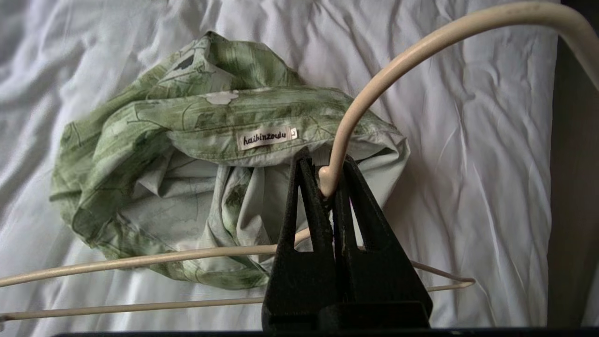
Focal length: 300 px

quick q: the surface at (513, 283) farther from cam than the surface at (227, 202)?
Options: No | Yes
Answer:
Yes
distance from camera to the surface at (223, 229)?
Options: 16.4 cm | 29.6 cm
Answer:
29.6 cm
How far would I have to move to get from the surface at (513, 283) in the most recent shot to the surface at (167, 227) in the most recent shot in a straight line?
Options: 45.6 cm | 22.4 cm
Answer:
45.6 cm
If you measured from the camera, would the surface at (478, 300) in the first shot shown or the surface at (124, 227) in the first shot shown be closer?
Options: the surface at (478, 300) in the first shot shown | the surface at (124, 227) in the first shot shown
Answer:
the surface at (124, 227) in the first shot shown
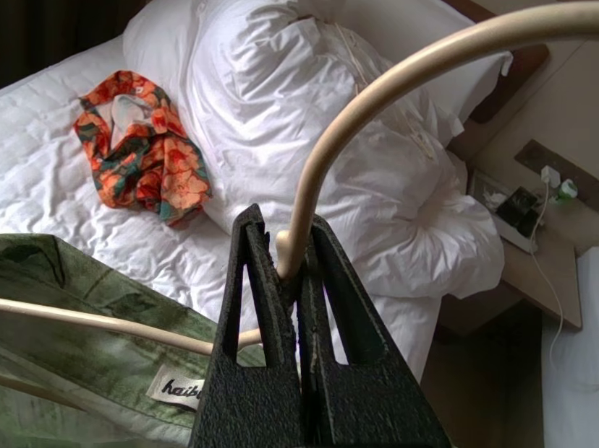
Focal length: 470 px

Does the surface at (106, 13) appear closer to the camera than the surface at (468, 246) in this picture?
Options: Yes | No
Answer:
No
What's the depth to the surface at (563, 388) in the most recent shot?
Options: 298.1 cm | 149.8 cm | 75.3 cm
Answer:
149.8 cm
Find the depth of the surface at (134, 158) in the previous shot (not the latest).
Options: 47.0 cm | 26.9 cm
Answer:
26.9 cm
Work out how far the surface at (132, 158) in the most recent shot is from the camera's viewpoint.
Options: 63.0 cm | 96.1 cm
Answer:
96.1 cm
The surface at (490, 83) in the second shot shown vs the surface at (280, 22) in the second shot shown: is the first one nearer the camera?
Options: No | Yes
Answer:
No
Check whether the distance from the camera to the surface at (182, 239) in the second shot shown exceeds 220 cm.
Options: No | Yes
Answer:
No
